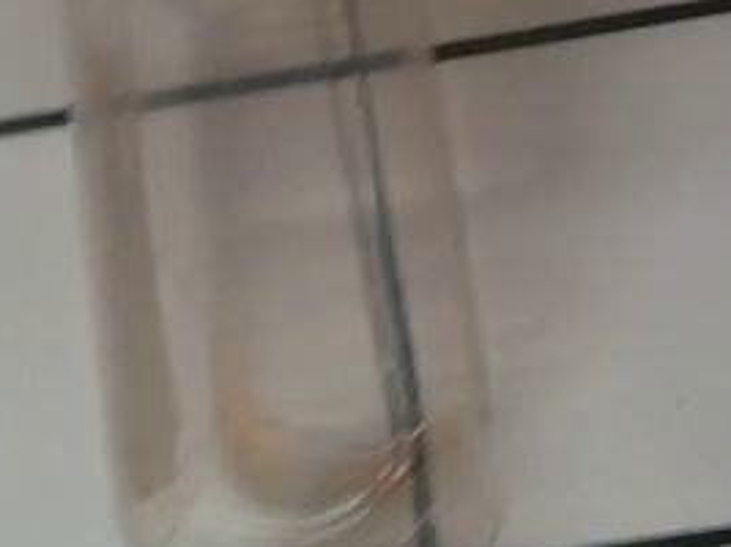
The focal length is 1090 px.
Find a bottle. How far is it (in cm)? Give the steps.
Position in the image: (294, 365)
Edge pixels: (104, 372), (474, 331)
Size in pixels = √((474 - 104)² + (372 - 331)²) = 372 px
True size ≈ 7.4 cm
Depth = focal length · true size / size in pixels = 1090 · 7.4 / 372 = 21.7 cm
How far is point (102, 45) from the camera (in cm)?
22.6
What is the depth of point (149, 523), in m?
0.21
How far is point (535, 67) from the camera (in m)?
0.22
